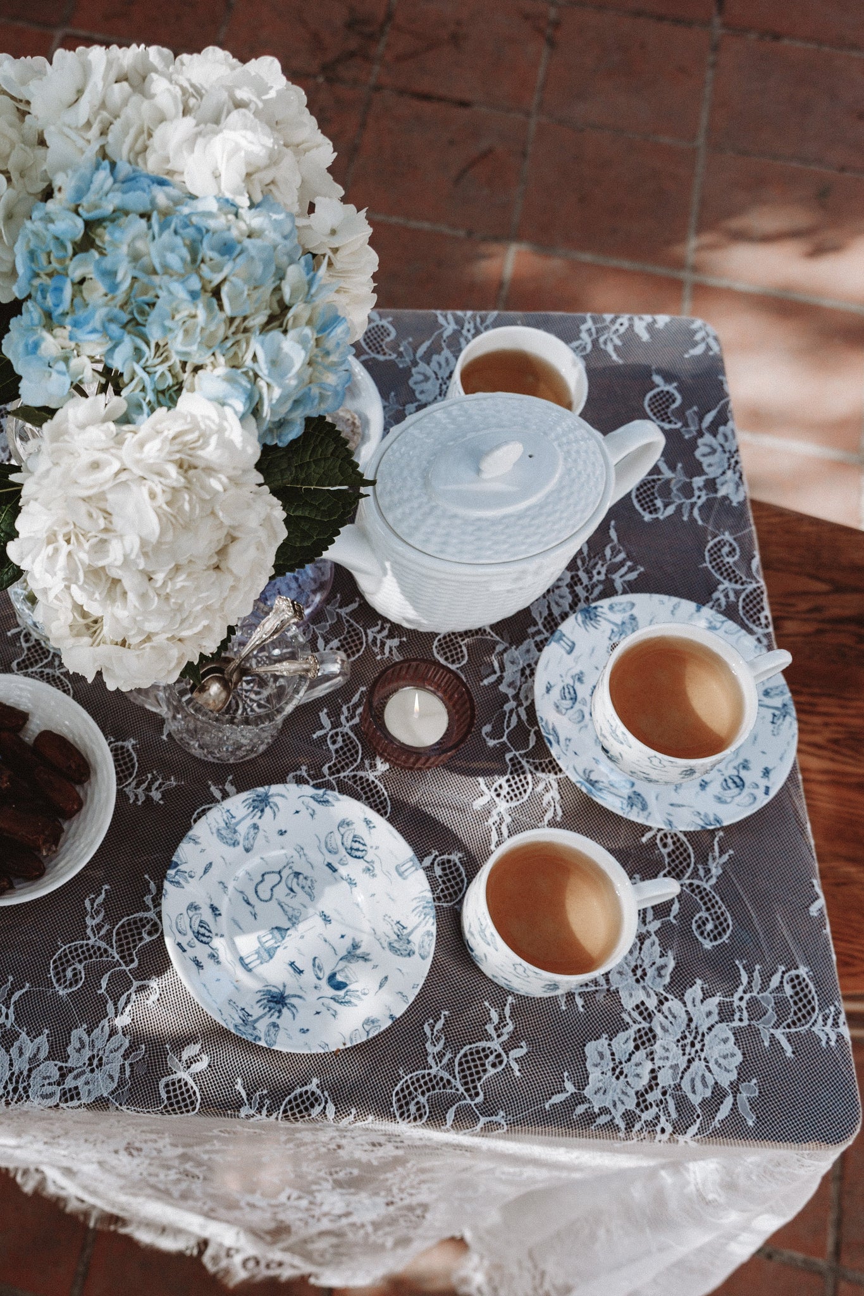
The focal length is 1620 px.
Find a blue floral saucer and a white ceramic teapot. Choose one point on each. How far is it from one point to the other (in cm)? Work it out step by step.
Blue floral saucer: at (300, 919), depth ≈ 88.7 cm
White ceramic teapot: at (484, 505), depth ≈ 85.2 cm
Gap across the image ≈ 24.5 cm
Depth gap = 88.7 - 85.2 = 3.5 cm
Total distance = sqrt(gap across the image^2 + depth gap^2) = sqrt(24.5^2 + 3.5^2) = 24.7 cm
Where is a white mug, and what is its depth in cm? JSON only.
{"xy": [535, 976], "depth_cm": 84.4}
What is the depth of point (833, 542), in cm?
118.3
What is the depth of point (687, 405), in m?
1.073
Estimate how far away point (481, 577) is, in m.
0.855
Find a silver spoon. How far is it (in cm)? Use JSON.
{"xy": [233, 667], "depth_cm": 89.1}
